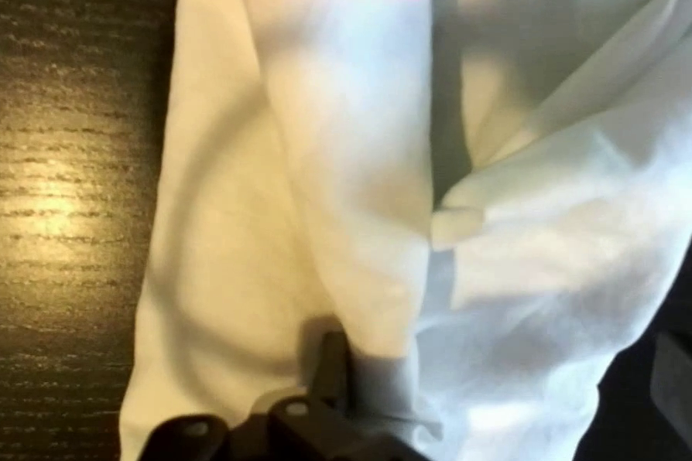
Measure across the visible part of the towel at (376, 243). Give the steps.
Physical size ≈ 15.4 cm
Opposite edges: (150, 243), (689, 243)
Size in pixels = 689 − 150 = 539 px
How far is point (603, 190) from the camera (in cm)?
14.7
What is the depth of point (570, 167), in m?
0.144
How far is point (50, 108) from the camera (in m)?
0.167
